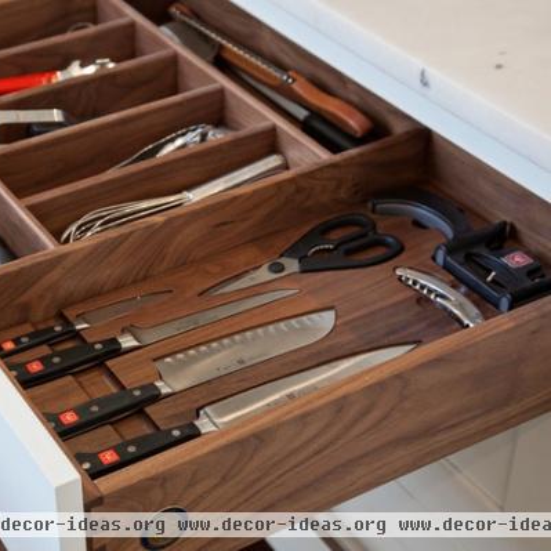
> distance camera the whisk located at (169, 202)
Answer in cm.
193 cm.
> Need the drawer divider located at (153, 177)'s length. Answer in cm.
27 cm.
